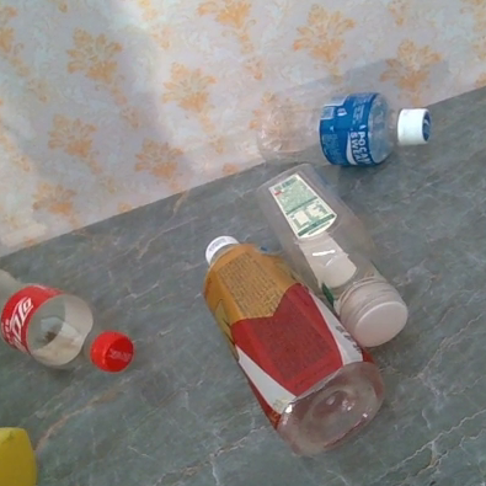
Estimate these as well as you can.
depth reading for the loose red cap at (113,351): 0.36 metres.
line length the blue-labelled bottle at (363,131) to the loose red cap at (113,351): 0.27 metres.
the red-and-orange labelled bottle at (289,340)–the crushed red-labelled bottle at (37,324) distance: 0.23 metres.
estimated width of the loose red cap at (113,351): 0.03 metres.
